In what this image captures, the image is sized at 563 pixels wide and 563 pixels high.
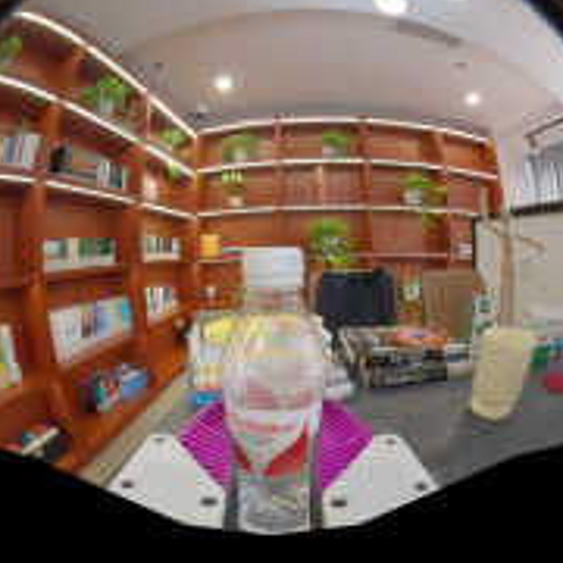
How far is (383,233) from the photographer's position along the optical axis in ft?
7.964

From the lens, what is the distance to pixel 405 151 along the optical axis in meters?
2.322

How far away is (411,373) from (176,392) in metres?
1.901

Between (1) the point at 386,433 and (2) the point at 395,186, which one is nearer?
(1) the point at 386,433

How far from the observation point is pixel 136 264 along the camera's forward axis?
1.611 meters

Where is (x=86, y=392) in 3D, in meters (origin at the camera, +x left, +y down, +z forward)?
(1.169, 0.663, 1.219)

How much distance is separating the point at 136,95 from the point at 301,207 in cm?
172.2

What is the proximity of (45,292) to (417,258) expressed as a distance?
9.221 ft

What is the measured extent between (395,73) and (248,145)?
1.480 metres

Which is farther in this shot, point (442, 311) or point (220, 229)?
point (220, 229)

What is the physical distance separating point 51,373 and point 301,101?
275.5 cm

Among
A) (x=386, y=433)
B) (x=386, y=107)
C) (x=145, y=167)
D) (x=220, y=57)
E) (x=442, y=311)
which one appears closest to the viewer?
(x=386, y=433)

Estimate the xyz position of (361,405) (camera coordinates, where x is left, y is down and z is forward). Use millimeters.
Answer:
(-118, 181, 361)

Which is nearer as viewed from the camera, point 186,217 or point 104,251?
point 104,251

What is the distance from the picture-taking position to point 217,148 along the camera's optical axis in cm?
250.5

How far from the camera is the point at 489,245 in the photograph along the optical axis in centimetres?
110.6

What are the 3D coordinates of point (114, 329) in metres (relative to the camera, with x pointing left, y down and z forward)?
(1.067, 0.306, 1.494)

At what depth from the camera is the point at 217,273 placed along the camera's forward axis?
2.665 m

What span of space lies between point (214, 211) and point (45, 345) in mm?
1912

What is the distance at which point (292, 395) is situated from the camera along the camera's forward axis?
0.103 metres

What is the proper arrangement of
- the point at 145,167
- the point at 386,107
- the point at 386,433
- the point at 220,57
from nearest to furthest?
the point at 386,433 < the point at 220,57 < the point at 145,167 < the point at 386,107

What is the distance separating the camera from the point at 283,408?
0.103 m

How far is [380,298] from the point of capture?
3.335ft
